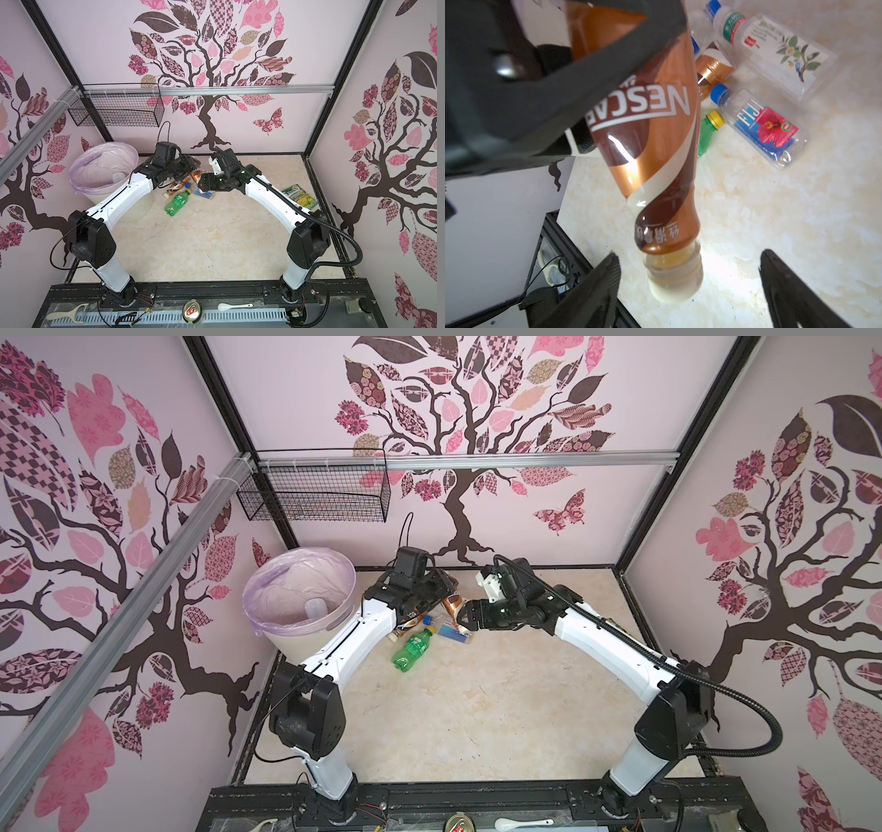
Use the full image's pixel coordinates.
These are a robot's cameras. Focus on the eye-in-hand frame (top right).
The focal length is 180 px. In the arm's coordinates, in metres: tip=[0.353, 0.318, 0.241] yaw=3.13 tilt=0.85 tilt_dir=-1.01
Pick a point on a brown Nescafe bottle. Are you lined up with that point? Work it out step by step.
Brown Nescafe bottle: at (650, 136)
Going straight down, the gripper lands at: (687, 260)
Error right in the picture ≈ 0.001 m
Error up in the picture ≈ 0.054 m
Picture right, in the arm's axes = (cos(yaw), sin(yaw)) = (cos(3.13), sin(3.13)) = (-1.000, 0.012)
Picture up, in the arm's axes = (-sin(yaw), cos(yaw)) = (-0.012, -1.000)
Move = error right * picture right + error up * picture up = 0.001 * (-1.000, 0.012) + 0.054 * (-0.012, -1.000) = (-0.002, -0.054) m
Target = tip + move = (0.353, 0.318) + (-0.002, -0.054) = (0.351, 0.264) m
Length of the move = sqrt((-0.002)^2 + (-0.054)^2) = 0.054 m
Lined up (within 0.02 m)? 0.054 >= 0.02, so no
